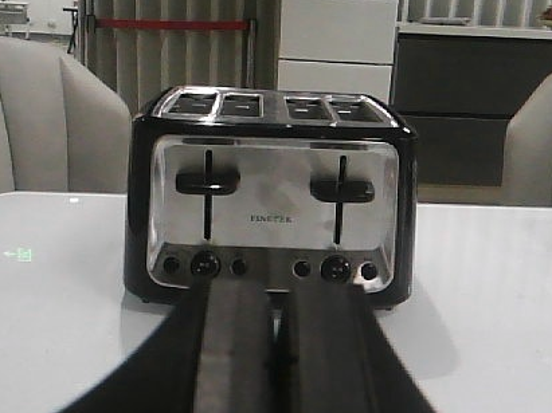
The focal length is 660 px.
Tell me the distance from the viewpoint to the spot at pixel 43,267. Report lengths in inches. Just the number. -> 26.7
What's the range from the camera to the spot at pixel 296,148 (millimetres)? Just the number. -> 551
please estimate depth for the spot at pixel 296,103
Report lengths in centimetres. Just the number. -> 66.9
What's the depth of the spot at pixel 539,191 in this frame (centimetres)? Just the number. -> 167.4
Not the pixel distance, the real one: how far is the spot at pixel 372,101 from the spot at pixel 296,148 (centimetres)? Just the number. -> 19.2
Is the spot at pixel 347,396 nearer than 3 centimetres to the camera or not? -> Nope.
